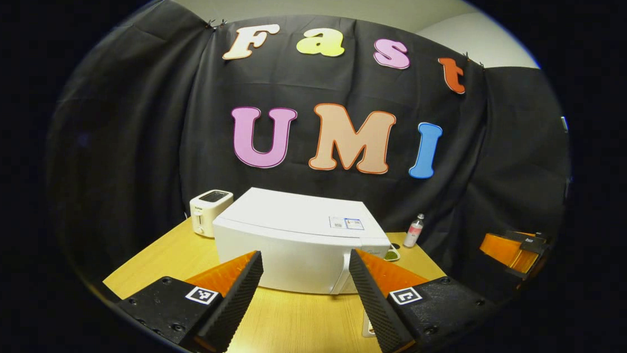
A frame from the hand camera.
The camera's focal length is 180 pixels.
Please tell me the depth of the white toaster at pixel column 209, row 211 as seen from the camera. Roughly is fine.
Close to 59cm.
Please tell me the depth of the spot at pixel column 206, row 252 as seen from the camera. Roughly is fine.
Close to 51cm.
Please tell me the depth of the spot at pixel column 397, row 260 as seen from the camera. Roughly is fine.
Close to 59cm.
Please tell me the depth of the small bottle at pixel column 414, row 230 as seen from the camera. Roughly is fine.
Close to 65cm.
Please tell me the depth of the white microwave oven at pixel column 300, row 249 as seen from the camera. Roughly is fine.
Close to 35cm.
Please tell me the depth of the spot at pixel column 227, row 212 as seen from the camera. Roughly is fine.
Close to 38cm.
